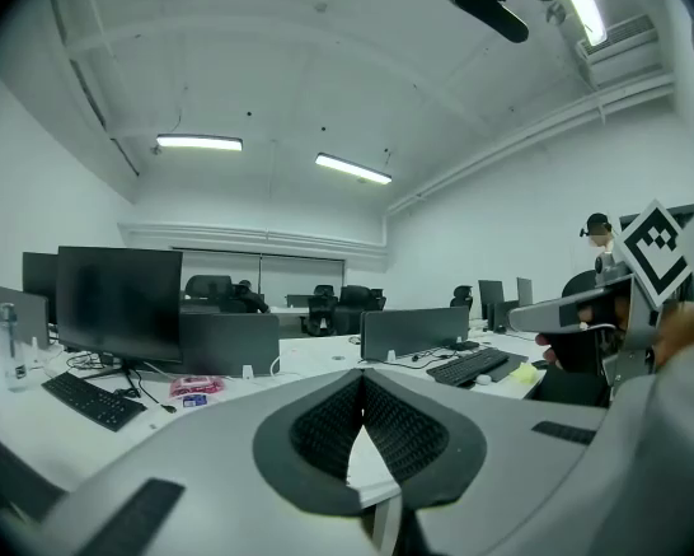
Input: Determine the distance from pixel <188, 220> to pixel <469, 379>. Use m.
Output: ~4.245 metres.
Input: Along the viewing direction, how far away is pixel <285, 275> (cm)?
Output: ~394.2 centimetres.
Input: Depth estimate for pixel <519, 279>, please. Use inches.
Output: ~50.7 inches.
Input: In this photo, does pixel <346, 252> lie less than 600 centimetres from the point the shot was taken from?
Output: Yes.
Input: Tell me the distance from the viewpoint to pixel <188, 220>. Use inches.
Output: ~112.7 inches.
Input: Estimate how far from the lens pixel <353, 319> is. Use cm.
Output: ~180.4 centimetres.
